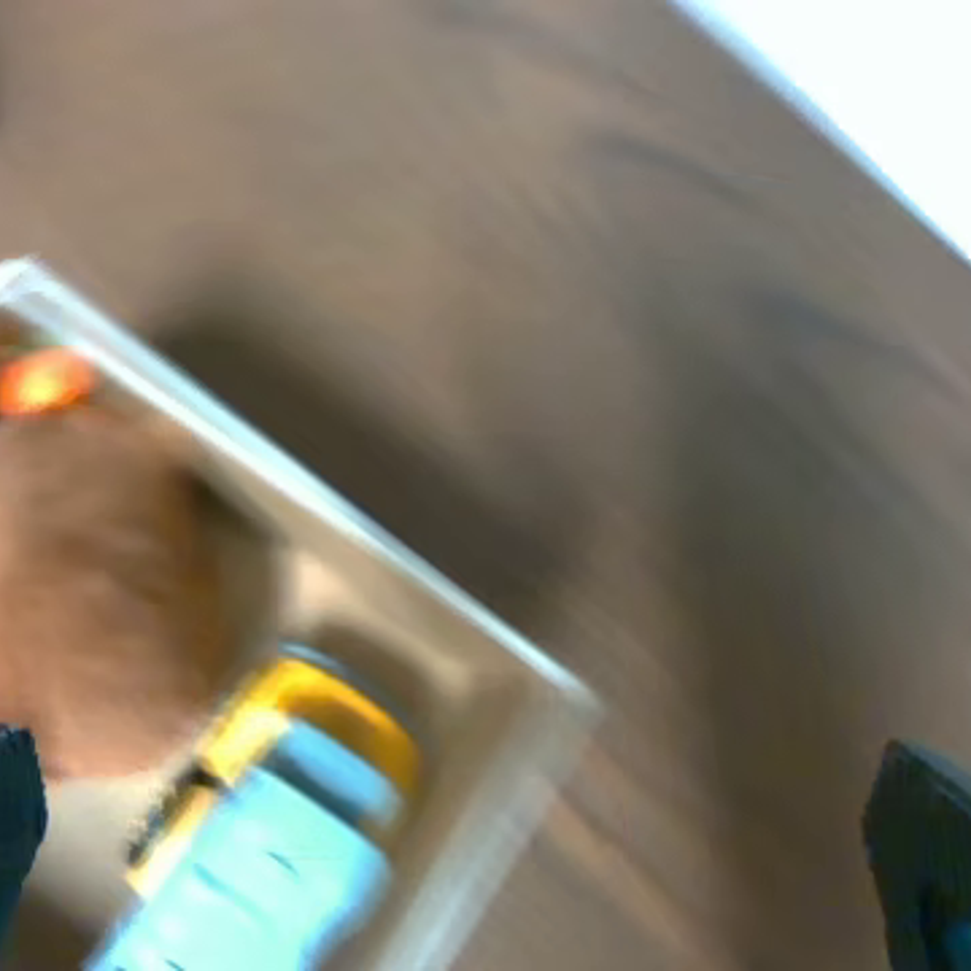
How far are you from the brown plush? Measure from the fingertips. I need it in meters.
Answer:
approximately 0.155 meters
